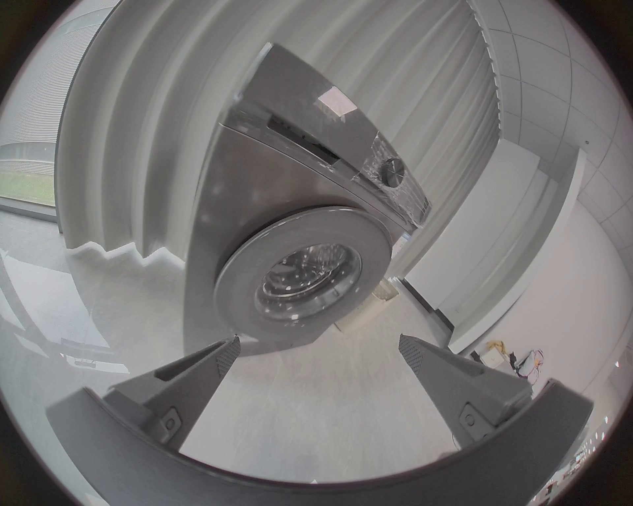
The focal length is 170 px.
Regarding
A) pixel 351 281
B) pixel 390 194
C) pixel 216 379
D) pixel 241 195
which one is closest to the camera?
pixel 216 379

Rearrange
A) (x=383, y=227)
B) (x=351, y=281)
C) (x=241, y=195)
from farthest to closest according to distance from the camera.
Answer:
(x=351, y=281), (x=383, y=227), (x=241, y=195)

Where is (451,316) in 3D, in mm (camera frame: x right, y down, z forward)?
(2037, 965, 2066)

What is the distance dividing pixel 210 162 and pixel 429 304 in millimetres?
2950

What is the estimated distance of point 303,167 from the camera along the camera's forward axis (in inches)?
9.31

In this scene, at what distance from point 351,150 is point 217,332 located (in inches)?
20.92

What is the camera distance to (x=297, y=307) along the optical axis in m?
0.55

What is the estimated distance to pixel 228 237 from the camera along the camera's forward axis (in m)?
0.26

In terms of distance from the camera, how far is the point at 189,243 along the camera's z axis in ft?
0.77

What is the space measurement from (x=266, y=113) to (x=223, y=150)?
6.9 cm

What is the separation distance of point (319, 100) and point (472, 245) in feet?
9.15

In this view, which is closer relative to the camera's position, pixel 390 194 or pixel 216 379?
pixel 216 379

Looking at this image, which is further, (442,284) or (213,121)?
(442,284)

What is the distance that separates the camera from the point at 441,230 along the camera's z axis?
2.21 m

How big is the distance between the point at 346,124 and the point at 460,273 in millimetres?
2741

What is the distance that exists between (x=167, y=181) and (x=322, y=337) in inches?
42.37

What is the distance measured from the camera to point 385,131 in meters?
0.78

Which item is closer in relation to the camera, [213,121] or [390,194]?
[390,194]

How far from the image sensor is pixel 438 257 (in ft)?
7.29

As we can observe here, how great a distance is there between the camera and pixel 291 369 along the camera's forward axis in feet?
2.16

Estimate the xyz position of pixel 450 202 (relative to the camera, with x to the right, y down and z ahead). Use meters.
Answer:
(1.644, -0.608, 1.719)

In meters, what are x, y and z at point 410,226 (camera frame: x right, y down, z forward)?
(0.294, -0.080, 0.489)

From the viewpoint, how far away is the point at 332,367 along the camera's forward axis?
768 millimetres
